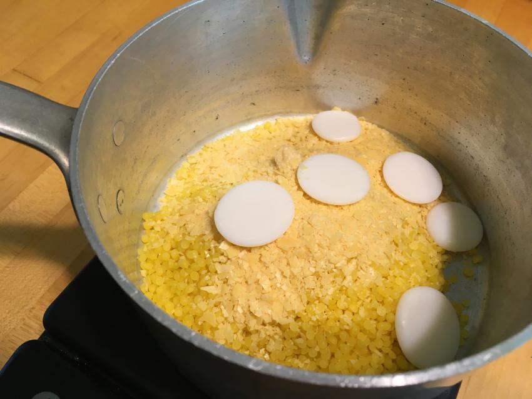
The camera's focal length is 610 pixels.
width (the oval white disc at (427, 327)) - 2.3 cm
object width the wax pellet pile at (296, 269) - 12.1 cm
